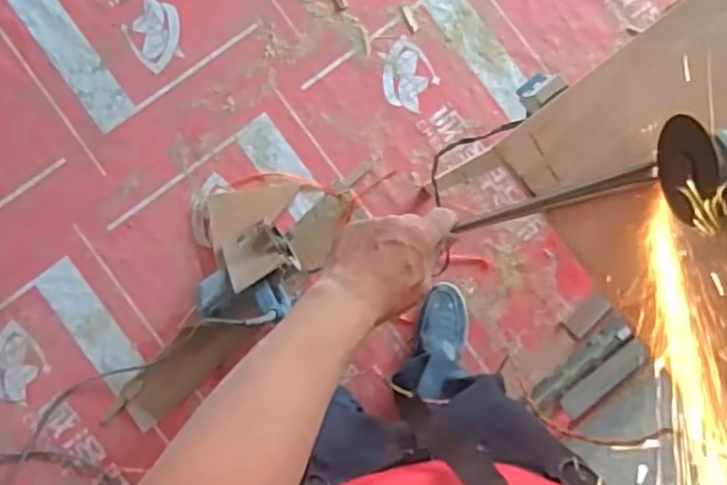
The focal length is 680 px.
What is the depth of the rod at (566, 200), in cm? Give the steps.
Opposite edges: (454, 232), (656, 172)
Physical size ≈ 19.3 cm
Size in the image = sqrt((656 - 454)^2 + (232 - 172)^2) = 211 px
Depth = focal length * physical size / size in the image = 680 * 19.3 / 211 = 62.2 cm
